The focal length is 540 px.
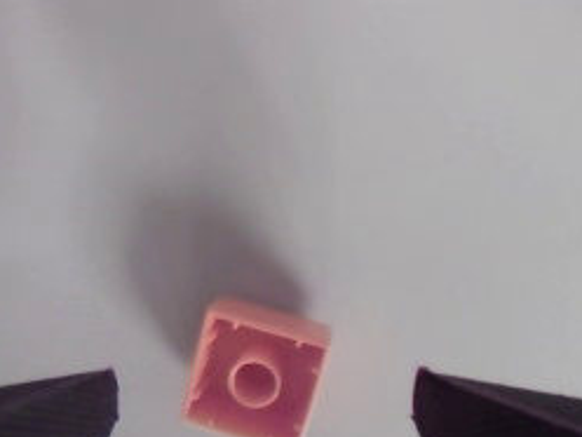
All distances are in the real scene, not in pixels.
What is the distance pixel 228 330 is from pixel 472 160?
0.262 ft

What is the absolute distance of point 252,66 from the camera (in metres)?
0.146

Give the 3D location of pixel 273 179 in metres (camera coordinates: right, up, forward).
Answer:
(-0.005, 0.011, 0.146)

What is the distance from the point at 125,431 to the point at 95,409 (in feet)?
0.191

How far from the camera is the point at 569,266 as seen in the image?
0.139 m

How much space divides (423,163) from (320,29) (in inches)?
1.85

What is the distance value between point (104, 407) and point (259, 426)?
4.0 cm

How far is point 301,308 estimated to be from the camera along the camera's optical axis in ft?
0.481

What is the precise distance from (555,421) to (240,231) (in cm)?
10.0

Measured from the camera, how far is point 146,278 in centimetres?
15.0

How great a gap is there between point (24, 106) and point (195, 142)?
2.34 inches

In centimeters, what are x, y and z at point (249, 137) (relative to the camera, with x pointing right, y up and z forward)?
(-1.1, 2.2, 14.6)

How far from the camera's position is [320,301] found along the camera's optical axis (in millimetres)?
146

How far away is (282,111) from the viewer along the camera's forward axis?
14.5cm

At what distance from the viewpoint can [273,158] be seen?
5.75 inches

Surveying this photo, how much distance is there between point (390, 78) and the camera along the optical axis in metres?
0.143

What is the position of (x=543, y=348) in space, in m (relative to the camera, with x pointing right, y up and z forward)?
(0.074, -0.037, 0.141)

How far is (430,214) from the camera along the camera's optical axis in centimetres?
14.3
